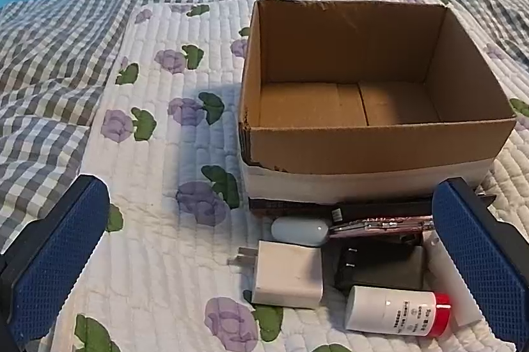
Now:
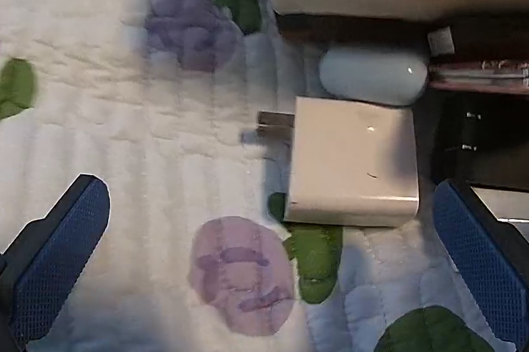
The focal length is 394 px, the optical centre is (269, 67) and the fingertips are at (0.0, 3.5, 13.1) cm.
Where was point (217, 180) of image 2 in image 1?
[215, 281]
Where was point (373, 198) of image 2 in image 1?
[299, 289]
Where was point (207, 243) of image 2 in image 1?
[212, 308]
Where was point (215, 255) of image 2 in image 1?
[216, 314]
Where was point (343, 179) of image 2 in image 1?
[284, 280]
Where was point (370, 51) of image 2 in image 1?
[299, 219]
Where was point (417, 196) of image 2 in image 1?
[322, 290]
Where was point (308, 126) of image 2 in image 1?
[265, 255]
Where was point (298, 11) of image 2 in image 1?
[261, 198]
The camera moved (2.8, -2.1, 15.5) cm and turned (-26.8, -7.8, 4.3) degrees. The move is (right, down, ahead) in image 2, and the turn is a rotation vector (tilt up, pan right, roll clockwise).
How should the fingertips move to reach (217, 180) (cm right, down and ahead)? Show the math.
Same point in image 1: (215, 281)
Lens distortion: too large to triangulate
Depth by eye ≈ 15.3 cm
Right of the camera = (x − centre x) × depth / focal length = (217 − 269) × 15.3 / 394 = -2.0 cm
Down from the camera = (y − centre y) × depth / focal length = (180 − 67) × 15.3 / 394 = 4.4 cm
From the fingertips = (right, down, depth) − fingertips = (-2.0, 4.4, 15.3) − (0.0, 3.5, 13.1) = (-2.0, 0.9, 2.2) cm
Is that point where the fingertips would close? no
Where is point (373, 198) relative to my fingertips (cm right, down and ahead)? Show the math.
Same point in image 1: (299, 289)
Lens distortion: too large to triangulate
Depth by eye ≈ 13.6 cm
Right of the camera ≈ 3.8 cm
Down from the camera ≈ 4.8 cm
From the fingertips = (right, down, depth) − fingertips = (3.8, 4.8, 13.6) − (0.0, 3.5, 13.1) = (3.8, 1.3, 0.5) cm
Is that point where the fingertips would close? maybe
